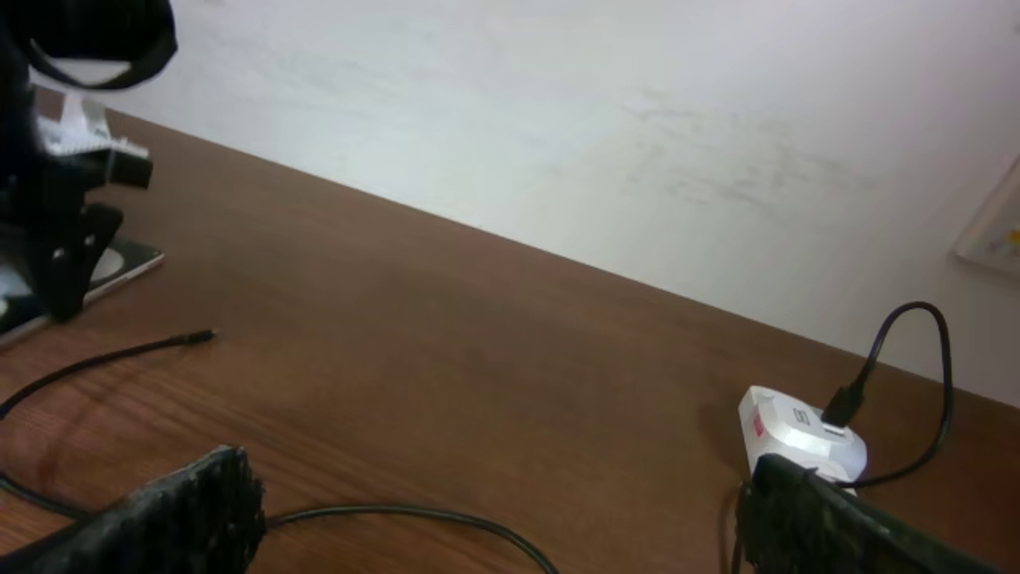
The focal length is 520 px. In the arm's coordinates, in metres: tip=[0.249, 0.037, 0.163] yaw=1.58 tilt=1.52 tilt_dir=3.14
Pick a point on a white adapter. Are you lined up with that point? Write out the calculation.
White adapter: at (784, 428)
Spot straight below the gripper: below the picture
Gap right in the picture ≈ 0.214 m
Gap up in the picture ≈ 0.189 m
Picture right, in the arm's axes = (cos(yaw), sin(yaw)) = (cos(1.58), sin(1.58)) = (-0.009, 1.000)
Picture up, in the arm's axes = (-sin(yaw), cos(yaw)) = (-1.000, -0.009)
Move = gap right × picture right + gap up × picture up = 0.214 × (-0.009, 1.000) + 0.189 × (-1.000, -0.009) = (-0.191, 0.212) m
Goal = tip + move = (0.249, 0.037) + (-0.191, 0.212) = (0.058, 0.249) m
Length of the move = √((-0.191)² + 0.212²) = 0.285 m
Lined up (within 0.02 m)? 0.285 ≥ 0.02, so no
